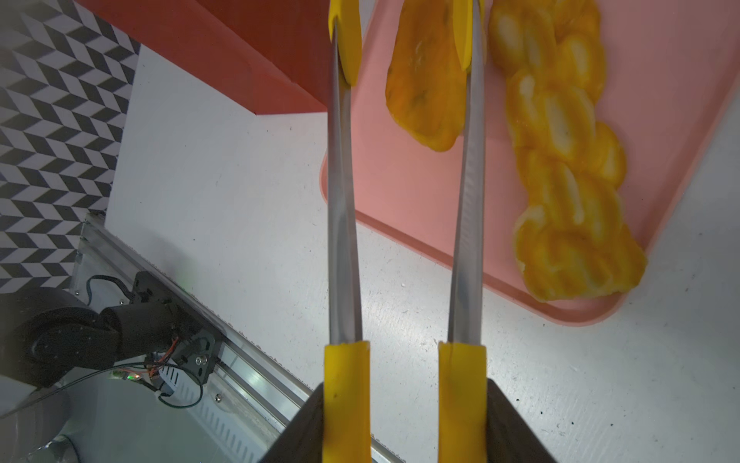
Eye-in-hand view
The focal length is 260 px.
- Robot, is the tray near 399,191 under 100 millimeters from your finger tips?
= No
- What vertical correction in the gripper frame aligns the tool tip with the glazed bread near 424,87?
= Up: 94 millimeters
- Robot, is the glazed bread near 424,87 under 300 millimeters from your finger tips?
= Yes
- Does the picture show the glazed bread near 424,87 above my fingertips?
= Yes
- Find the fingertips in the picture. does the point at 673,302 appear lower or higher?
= Higher
